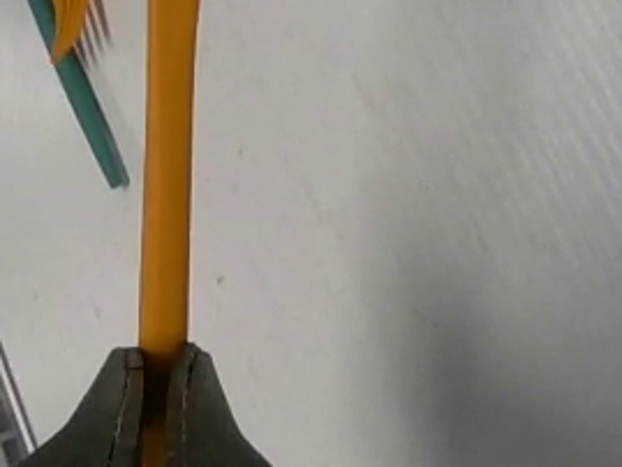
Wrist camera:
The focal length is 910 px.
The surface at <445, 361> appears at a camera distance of 24 centimetres.
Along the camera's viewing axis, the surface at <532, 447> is 23 centimetres out.
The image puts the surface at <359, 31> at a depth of 24 centimetres.
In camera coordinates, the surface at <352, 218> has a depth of 25 centimetres.
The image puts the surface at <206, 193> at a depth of 29 centimetres.
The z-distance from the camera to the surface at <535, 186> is 22 centimetres.
